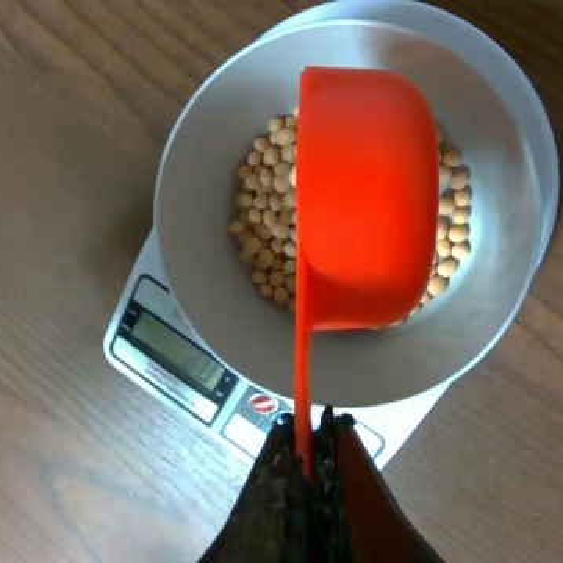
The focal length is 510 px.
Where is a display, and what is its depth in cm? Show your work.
Location: (150, 330)
Edges: (137, 321), (218, 380)
Size in pixels = √((218 - 137)² + (380 - 321)²) = 100 px
Real size ≈ 5.1 cm
Distance from the camera = focal length · real size / size in pixels = 510 · 5.1 / 100 = 26.0 cm
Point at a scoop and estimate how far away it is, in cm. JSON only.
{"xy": [366, 169], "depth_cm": 9.6}
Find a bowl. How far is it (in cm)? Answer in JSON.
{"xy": [380, 366], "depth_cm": 17.8}
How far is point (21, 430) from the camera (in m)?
0.32
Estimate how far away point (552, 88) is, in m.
0.20
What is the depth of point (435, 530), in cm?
25.7
